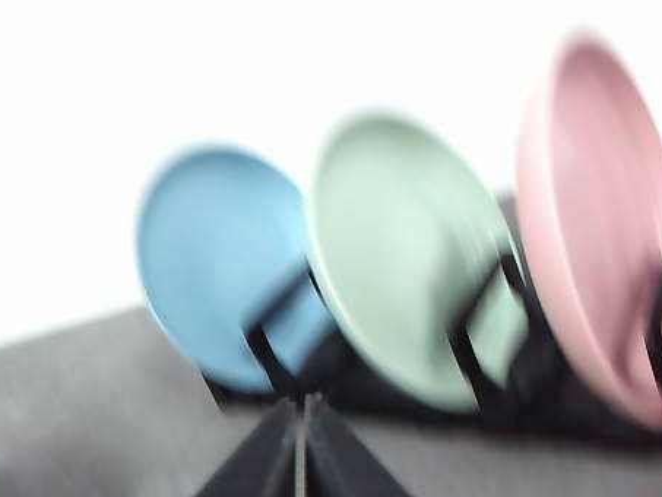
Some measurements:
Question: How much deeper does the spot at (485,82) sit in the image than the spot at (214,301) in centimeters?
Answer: 17.5cm.

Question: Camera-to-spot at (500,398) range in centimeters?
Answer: 40.4cm.

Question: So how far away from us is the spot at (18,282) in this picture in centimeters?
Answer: 87.5cm.

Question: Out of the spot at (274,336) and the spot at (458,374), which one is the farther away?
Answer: The spot at (274,336).

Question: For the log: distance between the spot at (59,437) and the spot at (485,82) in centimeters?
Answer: 55.2cm.

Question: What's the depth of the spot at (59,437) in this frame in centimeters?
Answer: 60.8cm.

